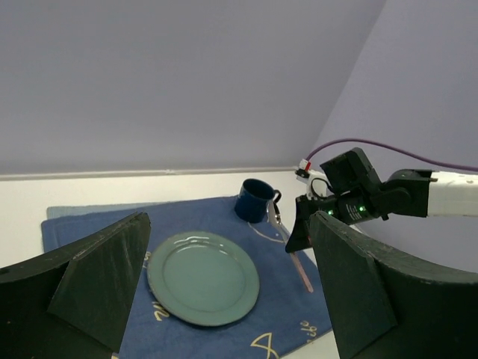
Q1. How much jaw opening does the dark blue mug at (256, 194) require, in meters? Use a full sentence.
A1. The span of the dark blue mug at (256, 194) from edge to edge is 0.080 m.

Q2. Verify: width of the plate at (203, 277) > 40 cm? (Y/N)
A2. N.

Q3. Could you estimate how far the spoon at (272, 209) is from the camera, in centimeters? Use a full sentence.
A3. The estimated depth of the spoon at (272, 209) from the camera is 73.8 cm.

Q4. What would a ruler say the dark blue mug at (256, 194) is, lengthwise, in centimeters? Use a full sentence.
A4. Measured along its longest side, the dark blue mug at (256, 194) is about 11.6 cm.

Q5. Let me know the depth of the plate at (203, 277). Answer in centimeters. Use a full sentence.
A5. The distance between the lens and the plate at (203, 277) is 56.5 cm.

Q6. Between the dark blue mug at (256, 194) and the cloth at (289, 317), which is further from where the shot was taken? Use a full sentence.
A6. Between the cloth at (289, 317) and the dark blue mug at (256, 194), the more distant from the lens is the dark blue mug.

